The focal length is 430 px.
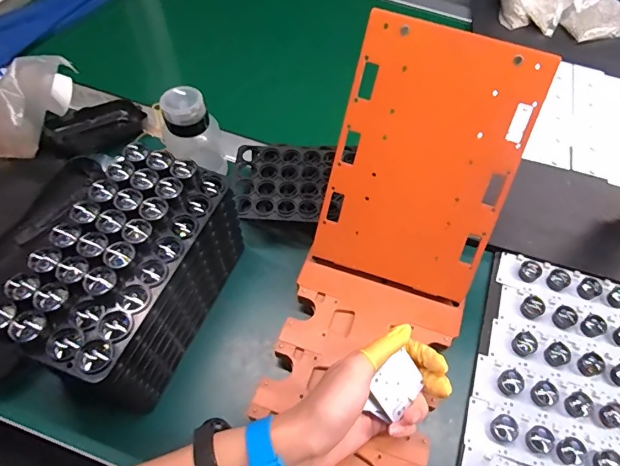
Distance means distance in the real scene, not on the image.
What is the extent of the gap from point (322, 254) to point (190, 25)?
72.9 centimetres

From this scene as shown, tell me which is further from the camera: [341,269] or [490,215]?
[341,269]

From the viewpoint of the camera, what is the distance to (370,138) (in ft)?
1.289

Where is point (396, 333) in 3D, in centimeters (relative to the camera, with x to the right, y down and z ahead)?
(7.1, 8.1, 34.2)

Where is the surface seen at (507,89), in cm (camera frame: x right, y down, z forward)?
(16.6, -12.0, 34.9)

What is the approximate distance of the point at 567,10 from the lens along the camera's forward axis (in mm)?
718

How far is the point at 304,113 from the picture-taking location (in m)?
1.080

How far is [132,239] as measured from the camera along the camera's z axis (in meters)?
0.352

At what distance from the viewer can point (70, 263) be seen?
340mm

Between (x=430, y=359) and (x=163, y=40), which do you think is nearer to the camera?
(x=430, y=359)

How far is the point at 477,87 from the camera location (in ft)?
1.170

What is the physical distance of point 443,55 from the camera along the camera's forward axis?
14.05 inches

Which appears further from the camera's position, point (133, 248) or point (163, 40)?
point (163, 40)

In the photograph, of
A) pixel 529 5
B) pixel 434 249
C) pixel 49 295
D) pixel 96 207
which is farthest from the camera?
pixel 529 5

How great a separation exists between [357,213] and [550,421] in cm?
27.1

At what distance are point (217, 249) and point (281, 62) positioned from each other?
27.98 inches

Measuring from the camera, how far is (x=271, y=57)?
1.006m

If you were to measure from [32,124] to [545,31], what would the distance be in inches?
30.54

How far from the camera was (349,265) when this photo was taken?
440 millimetres

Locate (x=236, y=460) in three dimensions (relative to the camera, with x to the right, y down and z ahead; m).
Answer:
(-0.052, 0.165, 0.316)

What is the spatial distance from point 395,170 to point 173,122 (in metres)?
0.235

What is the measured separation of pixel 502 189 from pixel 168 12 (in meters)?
0.816

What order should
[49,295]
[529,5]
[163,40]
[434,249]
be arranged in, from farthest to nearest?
[163,40] > [529,5] > [434,249] > [49,295]
